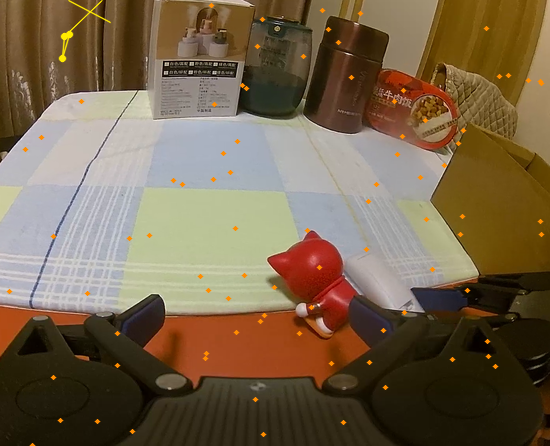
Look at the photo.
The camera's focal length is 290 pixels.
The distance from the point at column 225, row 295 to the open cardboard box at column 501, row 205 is two hundred ninety-eight millimetres.
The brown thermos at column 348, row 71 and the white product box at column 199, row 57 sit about two hundred thirty-one millimetres from each other.
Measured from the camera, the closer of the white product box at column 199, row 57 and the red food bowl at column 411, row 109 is the white product box.
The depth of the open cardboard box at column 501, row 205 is two hundred fifty-three millimetres.
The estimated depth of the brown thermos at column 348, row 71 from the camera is four hundred seventeen millimetres.
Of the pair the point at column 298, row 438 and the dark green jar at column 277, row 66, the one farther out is the dark green jar at column 277, row 66.
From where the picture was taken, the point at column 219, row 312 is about one hundred ninety-five millimetres away.
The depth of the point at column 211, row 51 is three hundred fifty millimetres.
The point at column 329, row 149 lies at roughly four hundred nineteen millimetres from the camera.
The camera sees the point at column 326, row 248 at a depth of one hundred ninety-nine millimetres.
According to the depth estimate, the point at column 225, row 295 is two hundred six millimetres from the camera.
